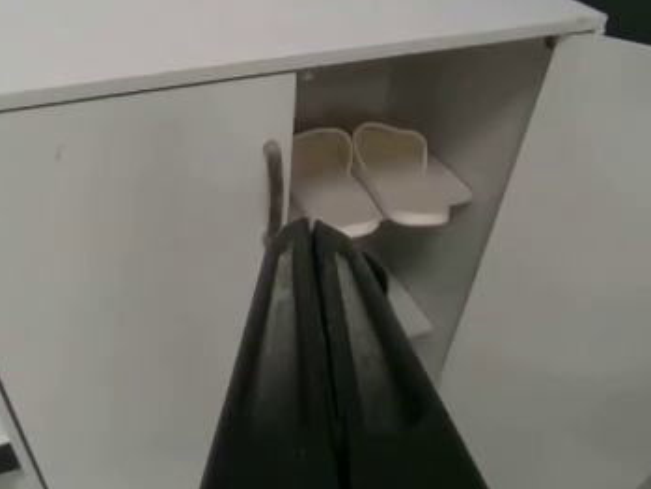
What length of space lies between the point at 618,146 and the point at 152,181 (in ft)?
1.293

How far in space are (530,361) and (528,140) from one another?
0.277 m

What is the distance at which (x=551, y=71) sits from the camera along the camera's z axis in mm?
536

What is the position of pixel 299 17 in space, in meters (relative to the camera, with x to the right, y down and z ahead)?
(-0.021, -0.164, 0.451)

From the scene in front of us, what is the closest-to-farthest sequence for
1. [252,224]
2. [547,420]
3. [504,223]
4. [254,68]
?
[254,68] → [252,224] → [504,223] → [547,420]

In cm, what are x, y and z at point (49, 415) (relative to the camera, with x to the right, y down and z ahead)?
(-24.3, 15.0, 51.0)

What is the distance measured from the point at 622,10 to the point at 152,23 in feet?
1.644

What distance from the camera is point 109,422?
1.822 ft

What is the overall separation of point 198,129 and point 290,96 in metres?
0.067

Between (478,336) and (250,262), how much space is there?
1.130 ft

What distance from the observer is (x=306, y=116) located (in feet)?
2.606

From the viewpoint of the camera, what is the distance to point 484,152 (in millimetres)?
662

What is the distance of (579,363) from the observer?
0.702 metres

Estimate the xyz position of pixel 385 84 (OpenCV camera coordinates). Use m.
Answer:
(0.075, -0.209, 0.826)

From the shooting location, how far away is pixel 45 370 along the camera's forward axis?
1.558 ft

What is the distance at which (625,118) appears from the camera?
21.13 inches

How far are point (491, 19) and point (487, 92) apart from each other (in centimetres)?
16.8

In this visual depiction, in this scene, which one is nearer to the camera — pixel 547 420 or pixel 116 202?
pixel 116 202

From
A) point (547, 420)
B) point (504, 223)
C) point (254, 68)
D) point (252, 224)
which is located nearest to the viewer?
point (254, 68)

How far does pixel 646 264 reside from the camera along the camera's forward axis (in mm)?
605

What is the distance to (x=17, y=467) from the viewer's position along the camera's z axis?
0.974m

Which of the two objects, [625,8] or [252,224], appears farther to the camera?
[625,8]

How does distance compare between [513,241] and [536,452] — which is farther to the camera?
[536,452]
